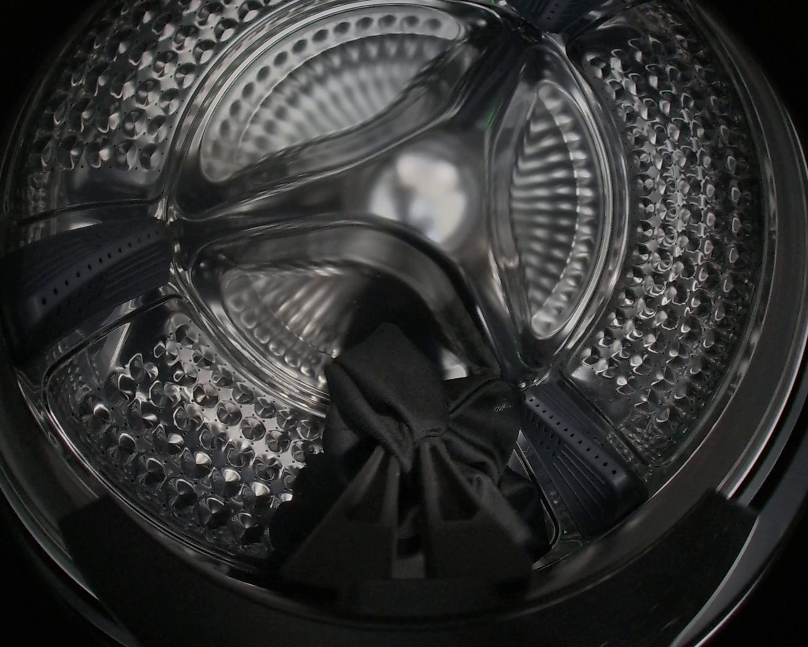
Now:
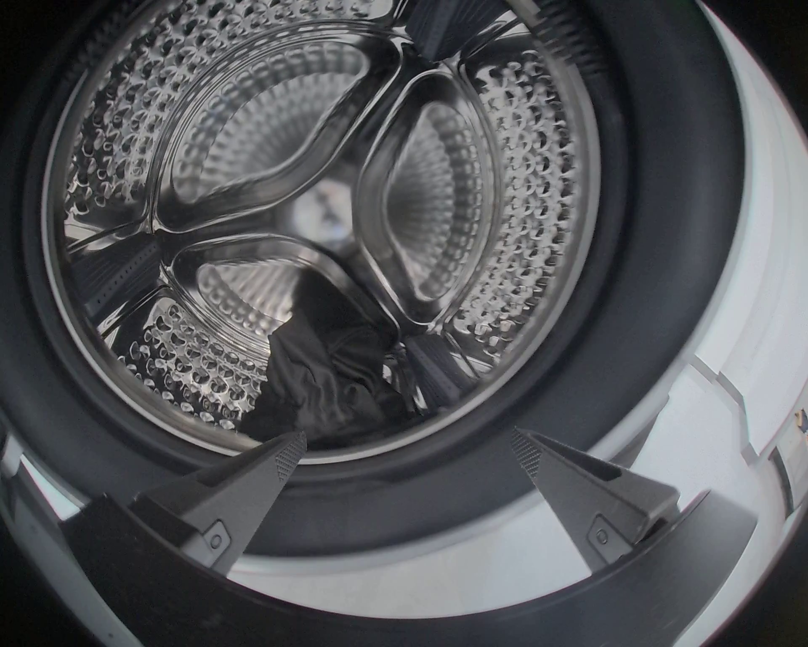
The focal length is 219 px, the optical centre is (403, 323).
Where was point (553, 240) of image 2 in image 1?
[711, 257]
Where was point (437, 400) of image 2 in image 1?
[587, 487]
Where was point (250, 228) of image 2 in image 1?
[306, 211]
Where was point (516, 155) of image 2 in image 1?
[647, 150]
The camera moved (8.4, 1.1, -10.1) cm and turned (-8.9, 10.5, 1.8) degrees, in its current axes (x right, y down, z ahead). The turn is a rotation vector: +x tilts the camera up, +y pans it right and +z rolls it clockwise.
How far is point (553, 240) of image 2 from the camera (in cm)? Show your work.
In image 1: (711, 257)
Lens distortion: too large to triangulate
Estimated depth ≈ 21.0 cm
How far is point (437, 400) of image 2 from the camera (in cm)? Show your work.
In image 1: (587, 487)
Lens distortion: too large to triangulate
Estimated depth ≈ 26.0 cm
